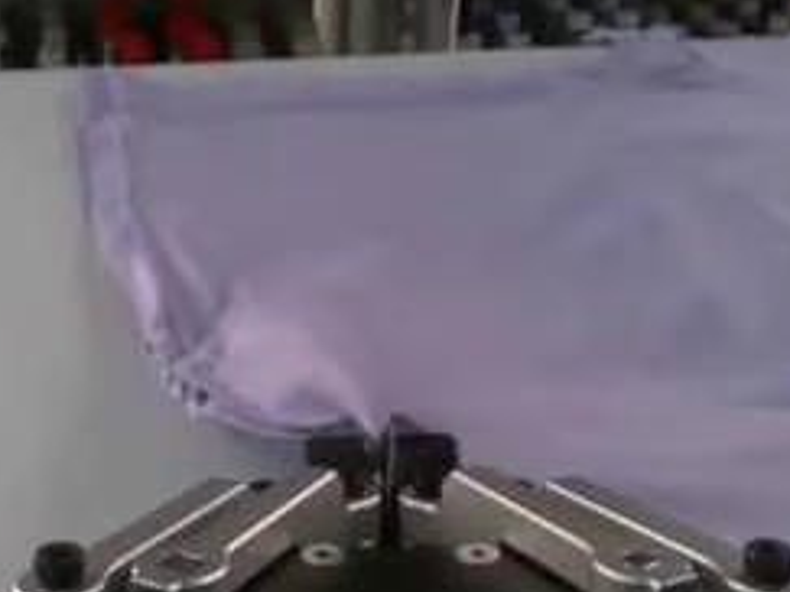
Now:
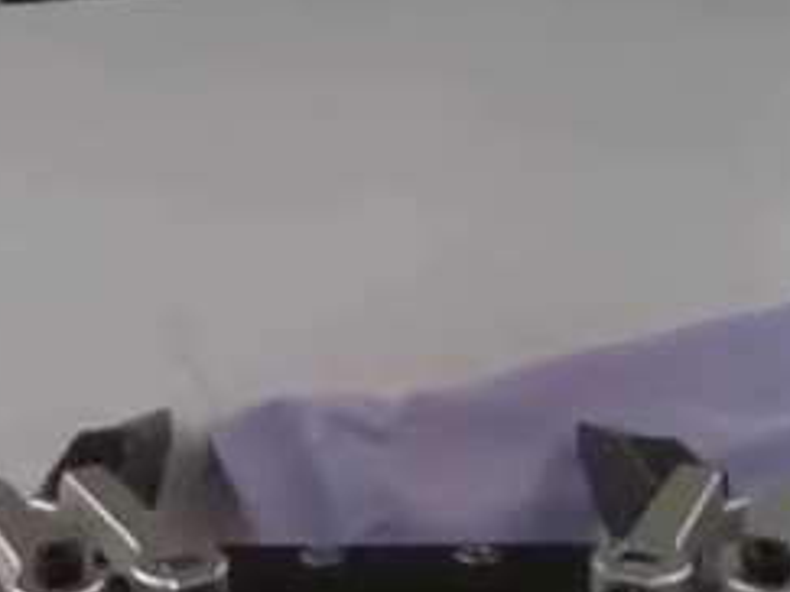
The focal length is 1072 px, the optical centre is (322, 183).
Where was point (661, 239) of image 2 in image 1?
[399, 226]
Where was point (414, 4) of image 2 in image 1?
[303, 80]
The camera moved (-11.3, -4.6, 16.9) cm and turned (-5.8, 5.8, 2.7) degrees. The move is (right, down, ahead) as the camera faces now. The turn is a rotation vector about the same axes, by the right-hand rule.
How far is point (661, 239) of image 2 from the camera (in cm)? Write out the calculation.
Match in image 1: (399, 226)
Lens distortion: small
With the camera's turn undone = (399, 226) rotated by (5.8, -5.8, -2.7) degrees = (290, 116)
Parallax in x = 290 - 661 = -371 px
Pixels from centre = 290 - 322 = -32 px
Depth = (focal length × move right - pixels from centre × move ahead) / parallax = (1072 × (-11.3) - (-32) × 16.9) / (-371) = (-12113.6 - (-540.8)) / (-371) = -11572.8 / (-371) = 31.2 cm
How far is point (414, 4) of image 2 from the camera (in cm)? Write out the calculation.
Match in image 1: (303, 80)
Lens distortion: small
With the camera's turn undone = (303, 80) rotated by (5.8, -5.8, -2.7) degrees = (185, -29)
Parallax in x = 185 - 414 = -229 px
Pixels from centre = 185 - 322 = -137 px
Depth = (focal length × move right - pixels from centre × move ahead) / parallax = (1072 × (-11.3) - (-137) × 16.9) / (-229) = (-12113.6 - (-2315.3)) / (-229) = -9798.3 / (-229) = 42.8 cm
